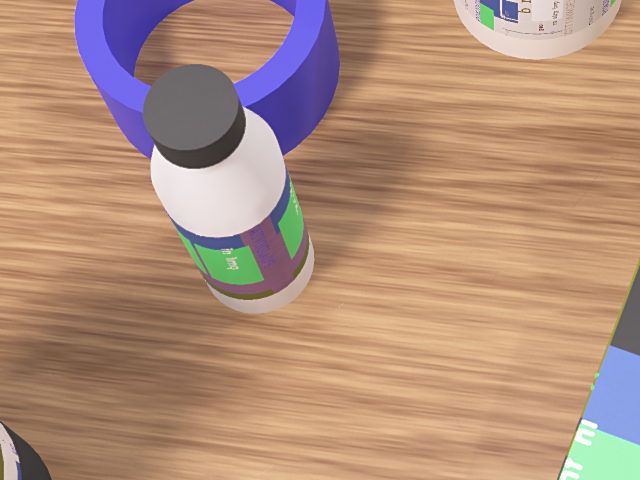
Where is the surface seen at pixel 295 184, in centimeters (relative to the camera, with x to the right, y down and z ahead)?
(-1.0, -2.2, 54.0)

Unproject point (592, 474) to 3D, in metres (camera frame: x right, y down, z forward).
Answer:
(0.083, 0.071, 0.413)

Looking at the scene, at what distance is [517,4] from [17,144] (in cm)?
21.2

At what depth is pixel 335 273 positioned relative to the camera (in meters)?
0.52

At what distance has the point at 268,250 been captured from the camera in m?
0.47

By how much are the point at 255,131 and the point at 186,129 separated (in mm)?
30

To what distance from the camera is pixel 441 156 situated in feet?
1.76

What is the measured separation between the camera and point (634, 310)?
17.01 inches

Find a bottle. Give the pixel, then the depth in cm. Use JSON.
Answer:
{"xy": [227, 190], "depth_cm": 43.2}

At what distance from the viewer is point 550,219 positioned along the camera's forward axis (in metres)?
0.52

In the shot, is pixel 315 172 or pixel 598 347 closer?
pixel 598 347

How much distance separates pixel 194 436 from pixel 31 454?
0.06 meters

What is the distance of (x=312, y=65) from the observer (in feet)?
1.69

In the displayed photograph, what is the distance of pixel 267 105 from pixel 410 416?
0.13 meters

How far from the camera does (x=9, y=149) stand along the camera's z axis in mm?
563

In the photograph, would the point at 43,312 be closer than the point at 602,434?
No

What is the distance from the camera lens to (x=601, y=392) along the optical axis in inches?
16.66

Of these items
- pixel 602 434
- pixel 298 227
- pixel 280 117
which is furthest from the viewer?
pixel 280 117
